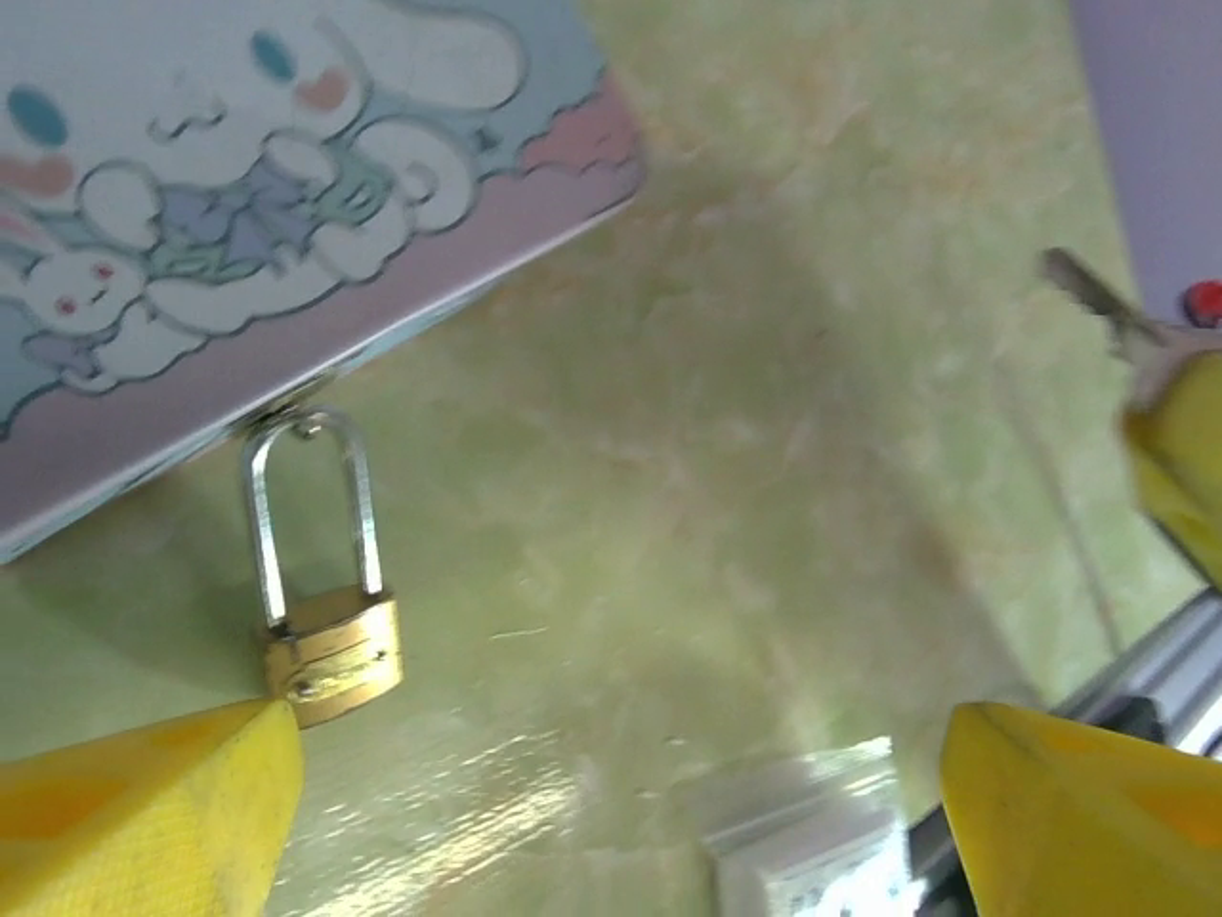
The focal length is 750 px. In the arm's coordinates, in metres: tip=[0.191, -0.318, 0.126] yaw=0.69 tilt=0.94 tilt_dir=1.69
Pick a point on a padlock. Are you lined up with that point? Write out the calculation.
Padlock: pixel (333, 654)
Going straight down, the gripper lands at: (373, 665)
Gap right in the image: about -0.010 m
Gap up in the image: about 0.003 m
Image right, in the arm's axes = (cos(yaw), sin(yaw)) = (cos(0.69), sin(0.69)) = (0.771, 0.637)
Image up, in the arm's axes = (-sin(yaw), cos(yaw)) = (-0.637, 0.771)
Move = gap right * image right + gap up * image up = -0.010 * (0.771, 0.637) + 0.003 * (-0.637, 0.771) = (-0.010, -0.004) m
Target = tip + move = (0.191, -0.318) + (-0.010, -0.004) = (0.181, -0.322) m
Length of the move = sqrt((-0.010)^2 + (-0.004)^2) = 0.011 m
Lined up (within 0.02 m)? 0.011 < 0.02, so yes
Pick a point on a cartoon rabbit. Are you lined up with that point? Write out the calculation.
Cartoon rabbit: pixel (104, 335)
Going straight down, the gripper lands at: (373, 665)
Gap right in the image: about -0.061 m
Gap up in the image: about 0.046 m
Image right, in the arm's axes = (cos(yaw), sin(yaw)) = (cos(0.69), sin(0.69)) = (0.771, 0.637)
Image up, in the arm's axes = (-sin(yaw), cos(yaw)) = (-0.637, 0.771)
Move = gap right * image right + gap up * image up = -0.061 * (0.771, 0.637) + 0.046 * (-0.637, 0.771) = (-0.076, -0.003) m
Target = tip + move = (0.191, -0.318) + (-0.076, -0.003) = (0.115, -0.321) m
Length of the move = sqrt((-0.076)^2 + (-0.003)^2) = 0.076 m
Lined up (within 0.02 m)? 0.076 >= 0.02, so no
